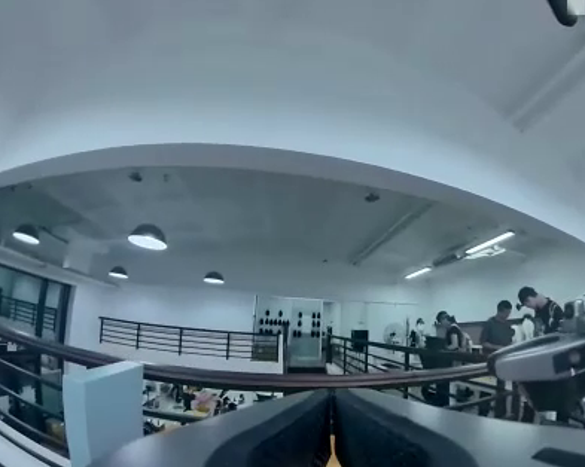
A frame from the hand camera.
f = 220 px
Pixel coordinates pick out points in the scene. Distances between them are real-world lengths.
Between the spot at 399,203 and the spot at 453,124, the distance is 8 ft.
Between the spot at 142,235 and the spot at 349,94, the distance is 9 ft.
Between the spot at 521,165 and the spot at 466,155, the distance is 3 ft.
